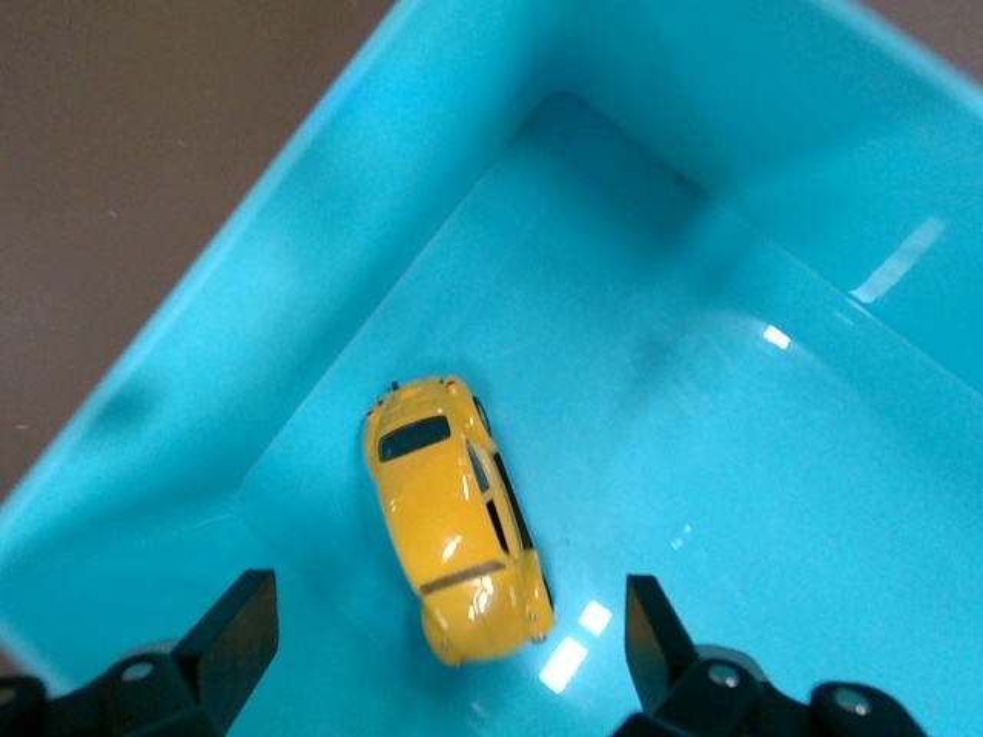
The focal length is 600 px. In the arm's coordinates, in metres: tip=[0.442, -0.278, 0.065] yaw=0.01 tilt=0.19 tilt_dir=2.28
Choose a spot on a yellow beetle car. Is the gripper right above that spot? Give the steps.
Yellow beetle car: at (469, 559)
Where the gripper would land: (475, 550)
Error right in the picture ≈ -0.003 m
Error up in the picture ≈ -0.003 m
Picture right, in the arm's axes = (cos(yaw), sin(yaw)) = (cos(0.01), sin(0.01)) = (1.000, 0.010)
Picture up, in the arm's axes = (-sin(yaw), cos(yaw)) = (-0.010, 1.000)
Move = error right × picture right + error up × picture up = -0.003 × (1.000, 0.010) + (-0.003) × (-0.010, 1.000) = (-0.003, -0.003) m
Target = tip + move = (0.442, -0.278) + (-0.003, -0.003) = (0.439, -0.281) m
Length of the move = √((-0.003)² + (-0.003)²) = 0.004 m
Lined up (within 0.02 m)? 0.004 < 0.02, so yes
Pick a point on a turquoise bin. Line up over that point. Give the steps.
Turquoise bin: at (681, 229)
Where the gripper would land: (475, 550)
Error right in the picture ≈ 0.077 m
Error up in the picture ≈ 0.115 m
Picture right, in the arm's axes = (cos(yaw), sin(yaw)) = (cos(0.01), sin(0.01)) = (1.000, 0.010)
Picture up, in the arm's axes = (-sin(yaw), cos(yaw)) = (-0.010, 1.000)
Move = error right × picture right + error up × picture up = 0.077 × (1.000, 0.010) + 0.115 × (-0.010, 1.000) = (0.076, 0.116) m
Target = tip + move = (0.442, -0.278) + (0.076, 0.116) = (0.518, -0.162) m
Length of the move = √(0.076² + 0.116²) = 0.139 m
Lined up before moving (within 0.02 m)? 0.139 ≥ 0.02, so no
